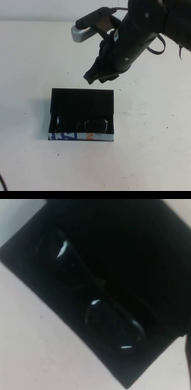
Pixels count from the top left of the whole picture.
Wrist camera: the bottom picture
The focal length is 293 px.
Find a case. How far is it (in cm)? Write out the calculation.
Pixel: (149, 238)
Opposite edges: (62, 319), (172, 210)
Size in the image = √((172 - 62)² + (319 - 210)²) = 155 px
Actual size ≈ 13.1 cm
Depth = focal length · actual size / size in the image = 293 · 13.1 / 155 = 24.8 cm
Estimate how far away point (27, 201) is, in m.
0.295
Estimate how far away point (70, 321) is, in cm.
26.0
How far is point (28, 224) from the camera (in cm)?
26.2
